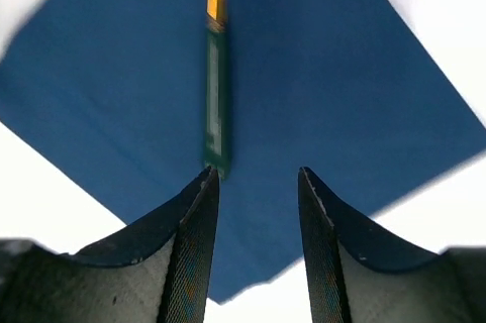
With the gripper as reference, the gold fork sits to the left.
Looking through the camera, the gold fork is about 0.209 metres away.
